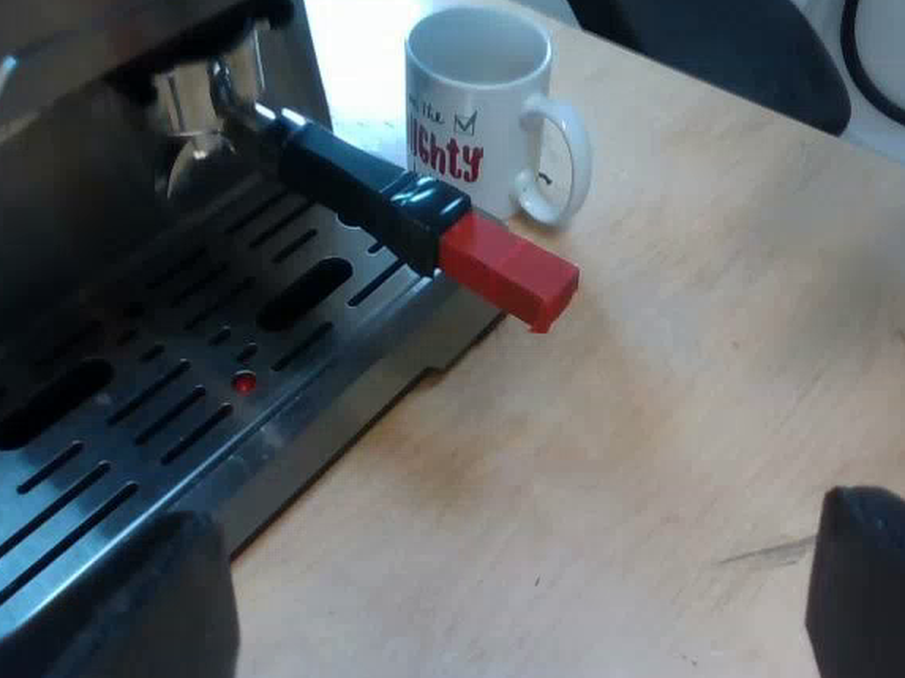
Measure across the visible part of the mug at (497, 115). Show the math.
True size ≈ 9.5 cm
Edge pixels: (408, 115), (578, 115)
Apparent size = 578 - 408 = 170 px
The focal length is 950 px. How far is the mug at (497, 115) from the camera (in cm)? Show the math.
Distance = focal length · true size / apparent size = 950 · 9.5 / 170 = 53.1 cm
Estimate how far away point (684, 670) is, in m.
0.40
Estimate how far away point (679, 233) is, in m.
0.58
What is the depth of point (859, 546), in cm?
10.6
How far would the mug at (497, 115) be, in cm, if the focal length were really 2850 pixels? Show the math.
Distance = focal length · true size / apparent size = 2850 · 9.5 / 170 = 159.3 cm
